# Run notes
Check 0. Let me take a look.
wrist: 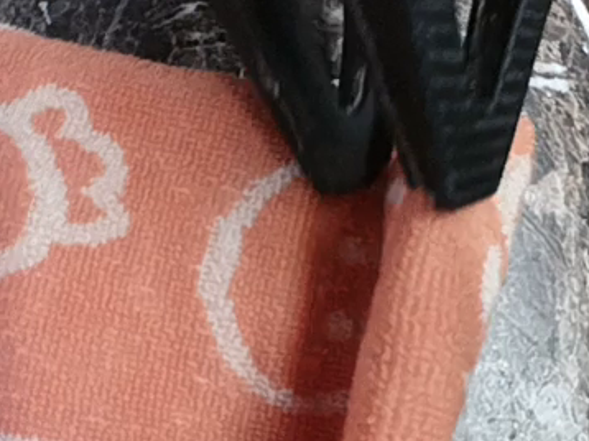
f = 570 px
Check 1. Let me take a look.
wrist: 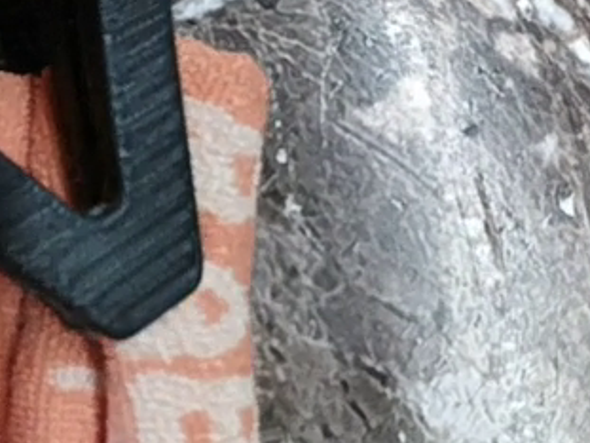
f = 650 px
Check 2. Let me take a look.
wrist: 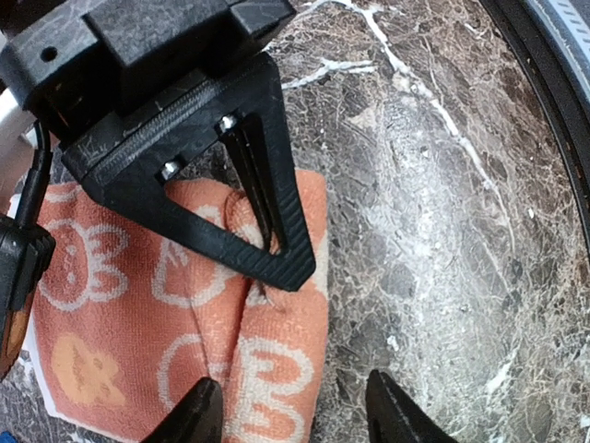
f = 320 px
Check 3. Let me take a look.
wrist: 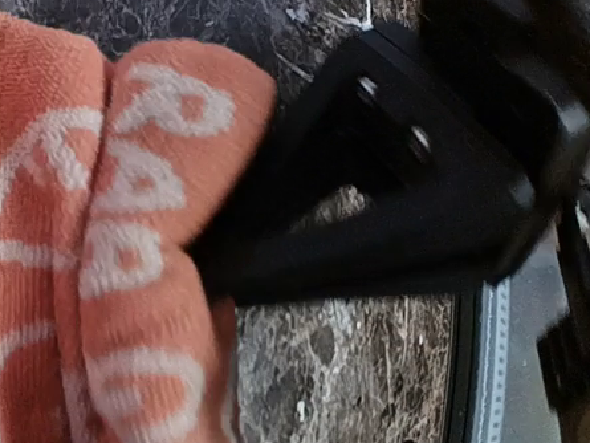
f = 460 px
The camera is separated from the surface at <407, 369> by 23 centimetres.
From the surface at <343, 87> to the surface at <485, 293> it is 27 centimetres.
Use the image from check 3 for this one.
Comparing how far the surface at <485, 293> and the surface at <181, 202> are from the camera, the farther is the surface at <485, 293>.
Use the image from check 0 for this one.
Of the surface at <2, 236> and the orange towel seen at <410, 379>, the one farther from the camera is the surface at <2, 236>.
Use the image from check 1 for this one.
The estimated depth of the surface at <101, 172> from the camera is 7 centimetres.
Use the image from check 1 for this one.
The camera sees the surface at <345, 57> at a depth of 12 centimetres.
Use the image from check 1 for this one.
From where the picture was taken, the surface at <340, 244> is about 11 centimetres away.
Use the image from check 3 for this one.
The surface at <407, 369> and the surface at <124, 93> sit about 20 centimetres from each other.
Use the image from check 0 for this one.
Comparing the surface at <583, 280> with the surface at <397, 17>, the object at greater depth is the surface at <583, 280>.
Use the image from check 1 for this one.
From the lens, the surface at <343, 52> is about 12 centimetres away.
